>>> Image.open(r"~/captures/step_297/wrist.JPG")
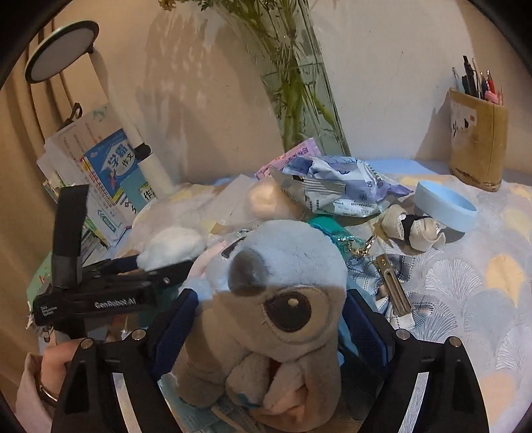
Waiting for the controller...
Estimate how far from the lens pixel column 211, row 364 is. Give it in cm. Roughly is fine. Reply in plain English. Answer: I'd estimate 9 centimetres.
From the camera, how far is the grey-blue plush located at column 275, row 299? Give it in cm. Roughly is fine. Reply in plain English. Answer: 8 centimetres, roughly.
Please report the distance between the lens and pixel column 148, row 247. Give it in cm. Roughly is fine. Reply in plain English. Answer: Pixel column 148, row 247 sits about 20 centimetres away.
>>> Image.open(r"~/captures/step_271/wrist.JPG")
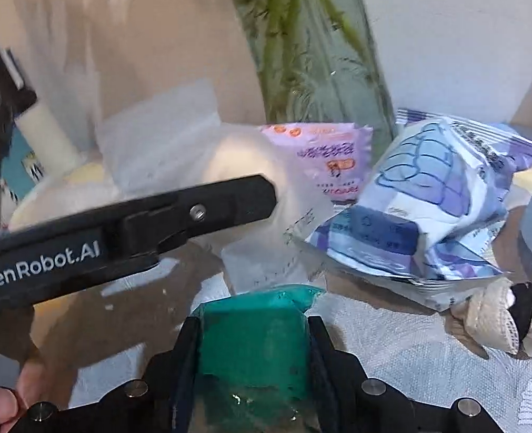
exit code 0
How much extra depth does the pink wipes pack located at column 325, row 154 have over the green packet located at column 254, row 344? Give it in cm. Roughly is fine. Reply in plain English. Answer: 7 centimetres.
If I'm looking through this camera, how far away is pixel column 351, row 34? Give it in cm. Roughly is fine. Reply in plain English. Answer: 18 centimetres or so.
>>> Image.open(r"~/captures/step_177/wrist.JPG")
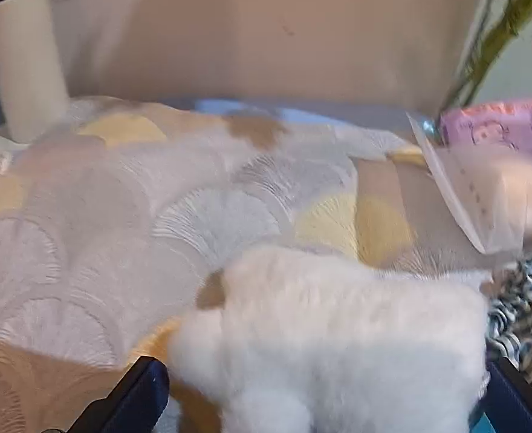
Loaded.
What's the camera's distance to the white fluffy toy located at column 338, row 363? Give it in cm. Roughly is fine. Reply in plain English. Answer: About 8 centimetres from the camera.
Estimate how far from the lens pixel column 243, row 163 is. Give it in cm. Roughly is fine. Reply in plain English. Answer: Its depth is about 20 centimetres.
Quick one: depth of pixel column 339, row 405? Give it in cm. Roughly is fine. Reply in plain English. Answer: Pixel column 339, row 405 sits about 8 centimetres away.
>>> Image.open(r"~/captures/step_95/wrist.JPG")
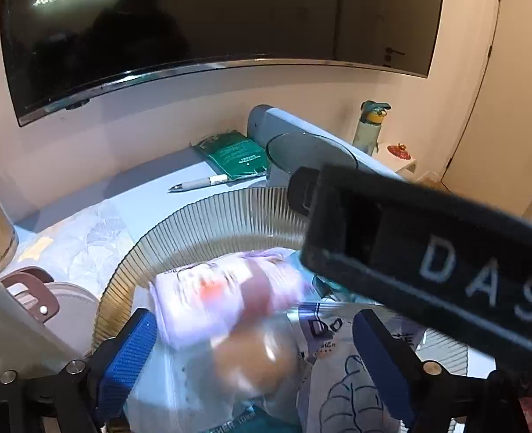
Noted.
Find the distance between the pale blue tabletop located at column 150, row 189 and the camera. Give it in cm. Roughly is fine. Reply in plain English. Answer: Close to 35 centimetres.
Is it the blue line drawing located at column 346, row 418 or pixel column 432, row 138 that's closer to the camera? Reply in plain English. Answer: The blue line drawing located at column 346, row 418 is closest.
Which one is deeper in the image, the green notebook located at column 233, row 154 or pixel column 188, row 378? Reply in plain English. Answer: Farther: the green notebook located at column 233, row 154
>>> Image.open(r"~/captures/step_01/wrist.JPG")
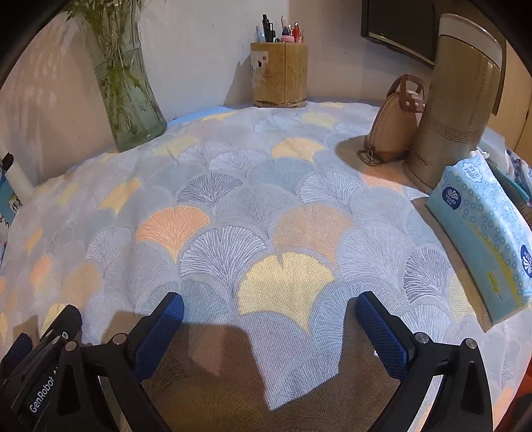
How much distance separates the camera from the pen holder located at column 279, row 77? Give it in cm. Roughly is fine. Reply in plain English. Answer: 24 centimetres from the camera.
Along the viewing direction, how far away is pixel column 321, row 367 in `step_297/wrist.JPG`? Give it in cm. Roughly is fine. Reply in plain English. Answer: Looks like 7 centimetres.
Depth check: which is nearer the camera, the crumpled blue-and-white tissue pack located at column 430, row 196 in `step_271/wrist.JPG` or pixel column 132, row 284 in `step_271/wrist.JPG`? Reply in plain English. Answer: The crumpled blue-and-white tissue pack located at column 430, row 196 in `step_271/wrist.JPG` is nearer.
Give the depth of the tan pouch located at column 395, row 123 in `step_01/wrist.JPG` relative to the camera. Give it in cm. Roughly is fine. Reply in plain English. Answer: Approximately 16 centimetres.
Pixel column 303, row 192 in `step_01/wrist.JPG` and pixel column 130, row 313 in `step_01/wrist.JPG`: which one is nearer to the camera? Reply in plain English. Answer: Pixel column 130, row 313 in `step_01/wrist.JPG`, I think.
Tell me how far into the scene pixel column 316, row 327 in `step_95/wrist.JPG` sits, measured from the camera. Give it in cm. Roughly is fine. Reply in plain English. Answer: Maybe 14 centimetres.
